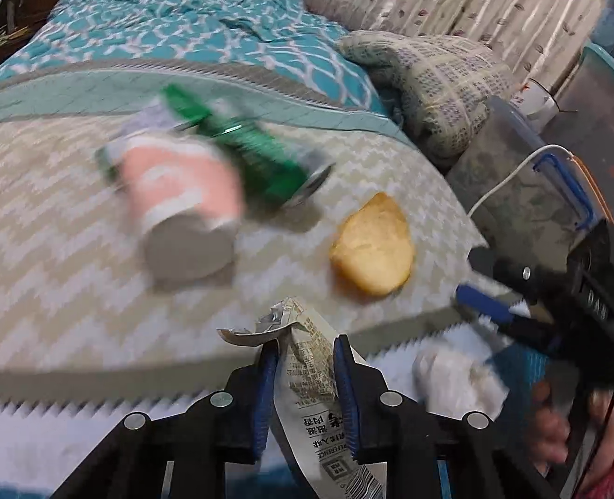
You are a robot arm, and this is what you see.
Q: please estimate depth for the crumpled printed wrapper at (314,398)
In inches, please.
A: 4.4 in.
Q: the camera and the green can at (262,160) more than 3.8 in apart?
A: Yep.
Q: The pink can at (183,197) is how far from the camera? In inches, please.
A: 5.0 in.
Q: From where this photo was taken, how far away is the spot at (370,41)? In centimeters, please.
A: 55.2 cm.
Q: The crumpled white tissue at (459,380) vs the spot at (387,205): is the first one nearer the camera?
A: Yep.
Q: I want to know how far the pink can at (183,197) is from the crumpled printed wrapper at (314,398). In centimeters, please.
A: 11.0 cm.
